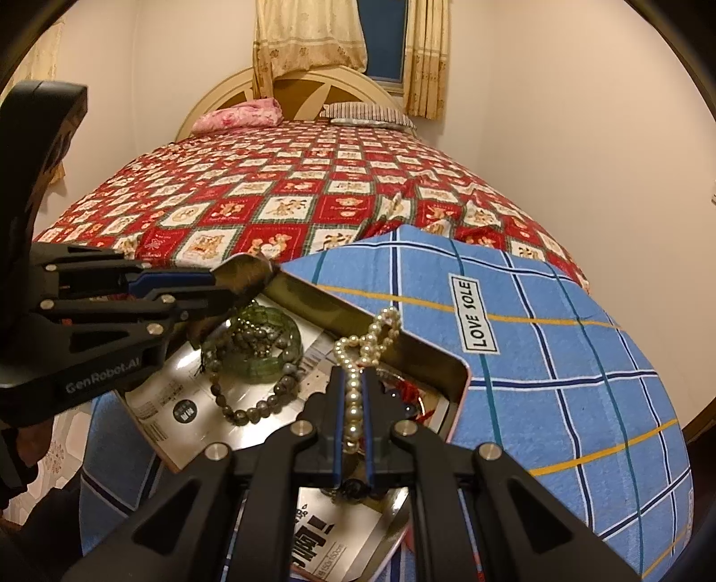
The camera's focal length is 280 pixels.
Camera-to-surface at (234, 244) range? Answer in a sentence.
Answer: The z-distance from the camera to the surface at (234, 244) is 0.344 metres.
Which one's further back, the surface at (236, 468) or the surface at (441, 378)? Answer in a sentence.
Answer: As for the surface at (236, 468) and the surface at (441, 378), the farther away is the surface at (441, 378).
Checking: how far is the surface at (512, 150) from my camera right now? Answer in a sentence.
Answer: In camera coordinates, the surface at (512, 150) has a depth of 1.461 metres.
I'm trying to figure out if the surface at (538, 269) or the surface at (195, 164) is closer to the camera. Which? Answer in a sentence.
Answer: Of the surface at (538, 269) and the surface at (195, 164), the camera is closer to the surface at (538, 269).
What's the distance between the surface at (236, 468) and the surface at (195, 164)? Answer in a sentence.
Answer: In the real scene, the surface at (236, 468) and the surface at (195, 164) are separated by 0.957 metres, point to point.
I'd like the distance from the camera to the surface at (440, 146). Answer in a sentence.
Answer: The estimated depth of the surface at (440, 146) from the camera is 1.948 metres.
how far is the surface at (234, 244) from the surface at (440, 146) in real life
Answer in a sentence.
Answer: The real-world distance between the surface at (440, 146) and the surface at (234, 244) is approximately 2.245 metres.
